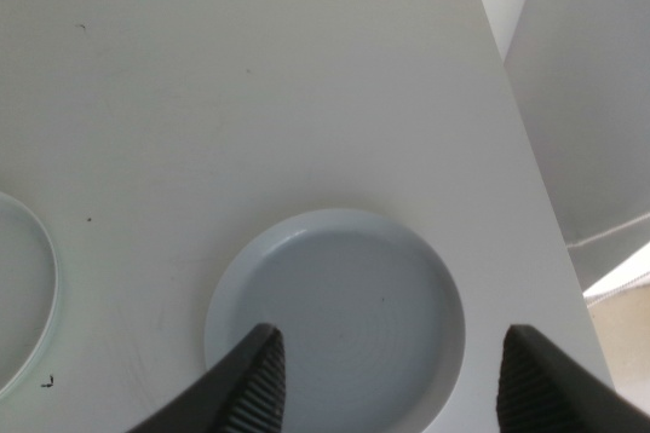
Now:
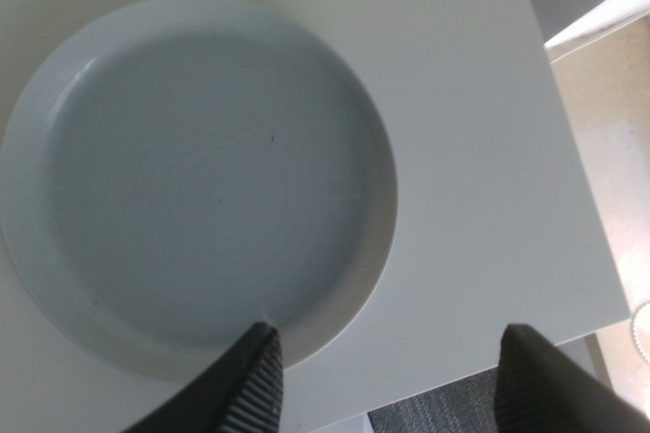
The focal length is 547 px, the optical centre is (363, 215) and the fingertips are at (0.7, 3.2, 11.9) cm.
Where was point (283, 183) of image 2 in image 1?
[386, 329]
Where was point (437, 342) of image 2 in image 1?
out of view
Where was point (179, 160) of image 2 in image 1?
[319, 306]
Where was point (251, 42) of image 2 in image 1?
[378, 239]
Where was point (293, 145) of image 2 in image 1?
[396, 305]
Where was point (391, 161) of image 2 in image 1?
[462, 319]
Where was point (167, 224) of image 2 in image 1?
[304, 346]
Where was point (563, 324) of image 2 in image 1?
out of view
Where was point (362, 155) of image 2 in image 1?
[442, 316]
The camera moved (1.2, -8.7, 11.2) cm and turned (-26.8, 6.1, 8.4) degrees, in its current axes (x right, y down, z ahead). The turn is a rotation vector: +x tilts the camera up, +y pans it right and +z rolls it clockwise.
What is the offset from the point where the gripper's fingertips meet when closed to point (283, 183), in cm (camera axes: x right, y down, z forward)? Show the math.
In image 1: (386, 329)
Lens distortion: small
Without the rotation = (386, 329) rotated by (26.8, -6.1, -8.4) degrees = (324, 69)
Disparity in y = 69 - 183 = -114 px
Pixels from centre = 69 - 215 = -146 px
Depth = (focal length * move down - pixels from centre * move ahead) / disparity = (547 * (-8.7) - (-146) * 11.2) / (-114) = (-4758.9 - (-1635.2)) / (-114) = -3123.7 / (-114) = 27.4 cm
Right of the camera = (x - centre x) * depth / focal length = (283 - 363) * 27.4 / 547 = -4.0 cm
Down from the camera = (y - centre y) * depth / focal length = (183 - 215) * 27.4 / 547 = -1.6 cm
Offset = (right, down, depth) - fingertips = (-4.0, -1.6, 27.4) - (0.7, 3.2, 11.9) = (-4.7, -4.8, 15.5) cm
Between the fingers? no
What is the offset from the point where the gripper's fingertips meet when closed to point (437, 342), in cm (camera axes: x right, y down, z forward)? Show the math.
In image 1: out of view, so can't triangulate
Depth by eye ~ 26.8 cm
Right of the camera = (x - centre x) * depth / focal length = (437 - 363) * 26.8 / 547 = 3.6 cm
Down from the camera = (y - centre y) * depth / focal length = (342 - 215) * 26.8 / 547 = 6.2 cm
Offset = (right, down, depth) - fingertips = (3.6, 6.2, 26.8) - (0.7, 3.2, 11.9) = (2.9, 3.0, 14.9) cm
Between the fingers? no
